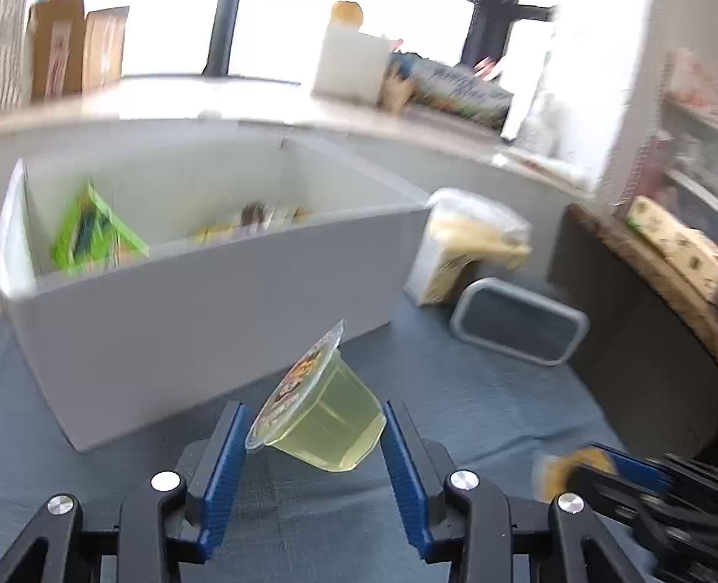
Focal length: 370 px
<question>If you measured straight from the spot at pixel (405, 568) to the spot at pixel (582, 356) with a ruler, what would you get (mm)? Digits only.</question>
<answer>1141</answer>
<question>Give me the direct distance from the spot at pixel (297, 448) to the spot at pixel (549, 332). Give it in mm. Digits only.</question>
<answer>301</answer>
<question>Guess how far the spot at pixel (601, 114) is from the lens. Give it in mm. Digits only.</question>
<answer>596</answer>
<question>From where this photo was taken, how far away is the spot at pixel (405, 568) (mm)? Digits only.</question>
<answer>162</answer>
